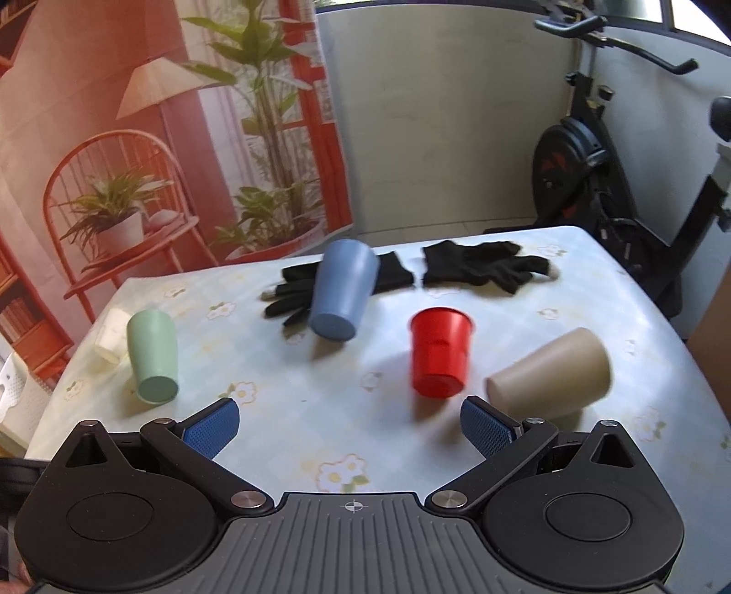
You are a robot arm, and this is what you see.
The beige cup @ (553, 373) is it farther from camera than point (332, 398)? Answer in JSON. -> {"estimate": false}
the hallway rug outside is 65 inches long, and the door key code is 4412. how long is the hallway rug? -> the hallway rug is 65 inches long.
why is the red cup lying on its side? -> it isn't, the red cup is upright.
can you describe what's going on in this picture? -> a table with a pale flowered cloth has several coloured cups on it, plus some dark gloves. behind it there's an exercise bike and a hanging printed with plants and furniture. a black gripper with blue pads reaches in from the bottom.
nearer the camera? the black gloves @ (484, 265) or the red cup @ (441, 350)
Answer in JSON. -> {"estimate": "red cup"}
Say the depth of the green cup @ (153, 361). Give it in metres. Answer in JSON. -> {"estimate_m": 0.318}
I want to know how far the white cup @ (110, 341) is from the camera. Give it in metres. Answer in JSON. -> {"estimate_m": 0.372}
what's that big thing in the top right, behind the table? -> it's a black exercise bike.
